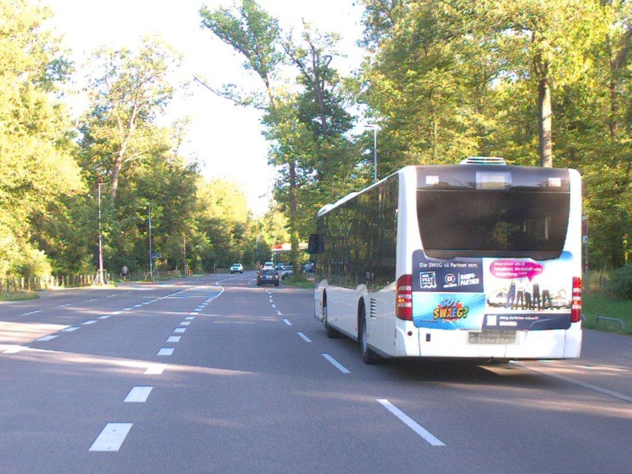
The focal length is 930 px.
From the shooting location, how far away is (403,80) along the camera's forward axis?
56.5 meters

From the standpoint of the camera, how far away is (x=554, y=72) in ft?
175

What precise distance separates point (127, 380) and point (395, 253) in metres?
4.05

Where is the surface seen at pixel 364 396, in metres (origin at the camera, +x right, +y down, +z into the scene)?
(0.59, 1.86, 11.37)

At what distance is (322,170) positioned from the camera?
77562 millimetres

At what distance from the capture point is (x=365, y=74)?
228ft

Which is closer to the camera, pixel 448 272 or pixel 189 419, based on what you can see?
pixel 189 419

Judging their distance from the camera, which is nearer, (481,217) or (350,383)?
(481,217)

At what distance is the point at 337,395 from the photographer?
11333 mm

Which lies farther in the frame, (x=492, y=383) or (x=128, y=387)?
(x=492, y=383)

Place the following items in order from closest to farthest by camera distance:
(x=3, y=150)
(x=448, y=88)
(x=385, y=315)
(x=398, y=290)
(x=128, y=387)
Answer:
(x=128, y=387), (x=398, y=290), (x=385, y=315), (x=3, y=150), (x=448, y=88)

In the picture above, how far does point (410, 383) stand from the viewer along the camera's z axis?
12.8m

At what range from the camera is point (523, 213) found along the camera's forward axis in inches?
469

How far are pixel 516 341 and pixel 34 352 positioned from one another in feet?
29.3

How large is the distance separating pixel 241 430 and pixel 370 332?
6.71 meters

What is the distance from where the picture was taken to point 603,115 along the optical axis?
5953 cm

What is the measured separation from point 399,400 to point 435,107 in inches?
1711

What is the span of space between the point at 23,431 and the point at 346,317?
10164mm

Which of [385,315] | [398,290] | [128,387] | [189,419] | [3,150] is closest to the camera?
[189,419]

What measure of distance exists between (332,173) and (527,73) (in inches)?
906

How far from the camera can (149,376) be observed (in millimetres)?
12998

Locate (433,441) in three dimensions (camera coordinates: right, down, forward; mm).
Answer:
(1064, 1776, 8509)

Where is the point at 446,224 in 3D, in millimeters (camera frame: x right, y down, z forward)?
(1644, -151, 11841)
